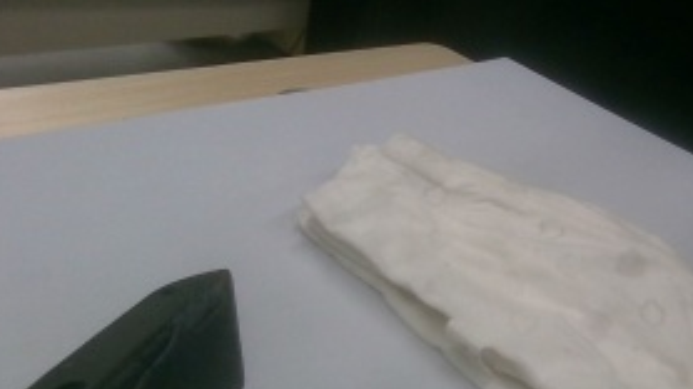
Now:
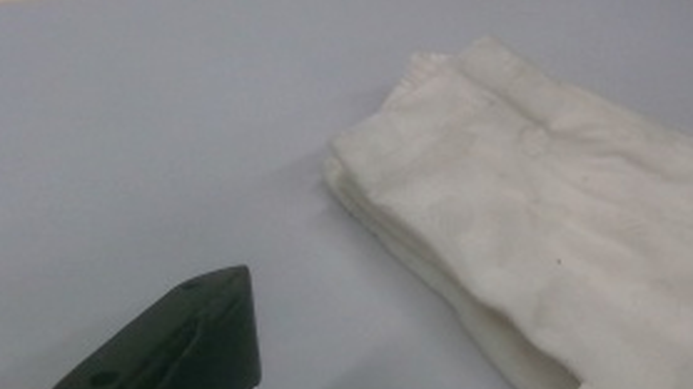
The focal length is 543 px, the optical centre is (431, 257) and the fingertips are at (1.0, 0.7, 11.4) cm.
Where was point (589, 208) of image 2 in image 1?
[468, 233]
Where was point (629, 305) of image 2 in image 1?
[490, 285]
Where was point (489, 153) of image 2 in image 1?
[404, 203]
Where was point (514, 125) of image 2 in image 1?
[421, 186]
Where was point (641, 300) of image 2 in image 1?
[499, 282]
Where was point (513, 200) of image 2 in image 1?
[419, 230]
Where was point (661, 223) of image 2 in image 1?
[514, 239]
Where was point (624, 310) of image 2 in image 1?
[484, 286]
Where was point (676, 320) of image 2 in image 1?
[520, 292]
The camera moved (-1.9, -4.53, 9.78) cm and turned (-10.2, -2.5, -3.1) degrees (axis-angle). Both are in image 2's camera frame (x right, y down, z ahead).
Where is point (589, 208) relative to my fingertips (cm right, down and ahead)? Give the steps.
In image 1: (468, 233)
Lens distortion: small
Without the rotation = (468, 233) rotated by (10.2, 2.5, 3.1) degrees = (497, 137)
Shift in x = 497 - 589 = -92 px
Pixels from centre = 497 - 431 = 66 px
Depth = (focal length * move right - pixels from centre * move ahead) / shift = (543 * (-1.9) - 66 * 9.78) / (-92) = (-1031.7 - 645.48) / (-92) = -1677.18 / (-92) = 18.2 cm
Right of the camera = (x - centre x) * depth / focal length = (589 - 431) * 18.2 / 543 = 5.3 cm
Down from the camera = (y - centre y) * depth / focal length = (208 - 257) * 18.2 / 543 = -1.6 cm
From the fingertips = (right, down, depth) - fingertips = (5.3, -1.6, 18.2) - (1.0, 0.7, 11.4) = (4.3, -2.3, 6.8) cm
Between the fingers? no
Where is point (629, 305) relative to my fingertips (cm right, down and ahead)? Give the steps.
In image 1: (490, 285)
Lens distortion: small
Without the rotation = (490, 285) rotated by (10.2, 2.5, 3.1) degrees = (516, 192)
Shift in x = 516 - 629 = -113 px
Pixels from centre = 516 - 431 = 85 px
Depth = (focal length * move right - pixels from centre * move ahead) / shift = (543 * (-1.9) - 85 * 9.78) / (-113) = (-1031.7 - 831.3) / (-113) = -1863 / (-113) = 16.5 cm
Right of the camera = (x - centre x) * depth / focal length = (629 - 431) * 16.5 / 543 = 6.0 cm
Down from the camera = (y - centre y) * depth / focal length = (305 - 257) * 16.5 / 543 = 1.5 cm
From the fingertips = (right, down, depth) - fingertips = (6.0, 1.5, 16.5) - (1.0, 0.7, 11.4) = (5.0, 0.8, 5.1) cm
Between the fingers? no
